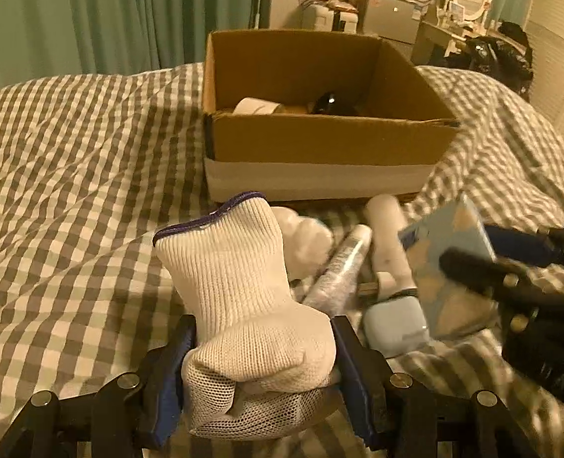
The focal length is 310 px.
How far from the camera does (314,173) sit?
220 mm

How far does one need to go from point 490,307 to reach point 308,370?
10.3 centimetres

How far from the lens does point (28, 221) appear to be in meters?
0.175

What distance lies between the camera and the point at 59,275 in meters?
0.145

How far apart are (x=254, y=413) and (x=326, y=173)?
0.173 meters

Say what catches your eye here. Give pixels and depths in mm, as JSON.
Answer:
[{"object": "tube", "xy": [342, 268], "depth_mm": 215}, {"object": "open cardboard box", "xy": [325, 138], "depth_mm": 195}, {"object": "blue cap", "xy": [396, 325], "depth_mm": 185}, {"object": "white knitted glove", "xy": [240, 298], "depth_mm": 106}]

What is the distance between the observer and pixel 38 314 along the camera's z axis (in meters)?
0.119

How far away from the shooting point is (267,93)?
0.331 m

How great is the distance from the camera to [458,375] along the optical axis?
140 millimetres

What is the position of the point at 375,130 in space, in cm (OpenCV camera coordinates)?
(6.3, -6.7, 19.4)

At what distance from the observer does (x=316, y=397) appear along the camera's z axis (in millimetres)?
91

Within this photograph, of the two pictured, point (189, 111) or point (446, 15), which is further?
point (446, 15)

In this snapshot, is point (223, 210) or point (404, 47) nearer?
point (223, 210)

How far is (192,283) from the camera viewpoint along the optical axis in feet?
0.371

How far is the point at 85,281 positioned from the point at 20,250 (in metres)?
0.067

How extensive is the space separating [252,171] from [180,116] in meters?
0.156

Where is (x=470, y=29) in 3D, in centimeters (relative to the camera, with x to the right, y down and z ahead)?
(129.3, -136.8, 145.0)
